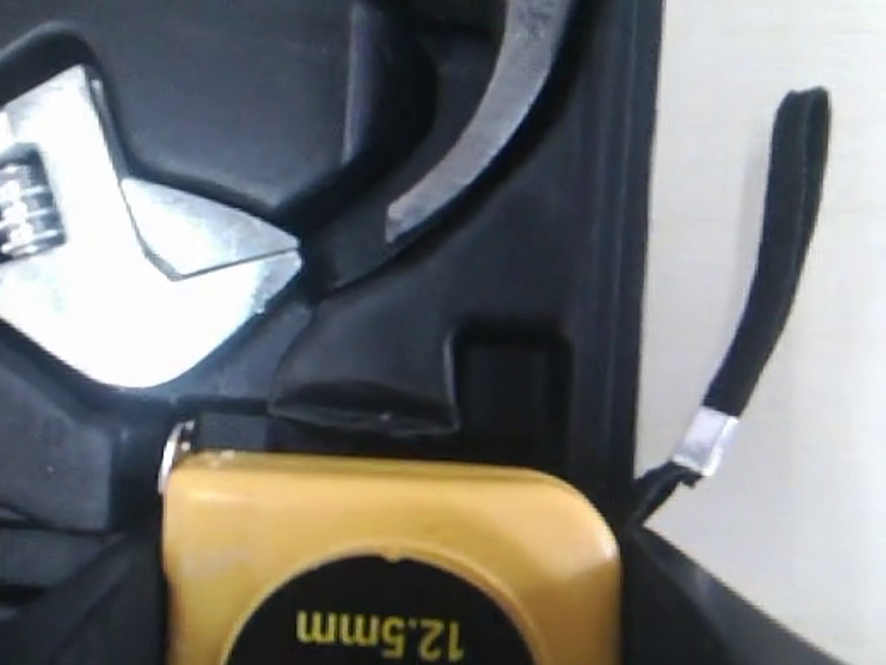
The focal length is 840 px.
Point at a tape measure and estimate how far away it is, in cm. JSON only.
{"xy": [343, 640], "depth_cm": 8.4}
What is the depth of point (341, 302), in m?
0.130
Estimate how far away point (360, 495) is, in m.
0.105
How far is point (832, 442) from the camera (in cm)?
15.0
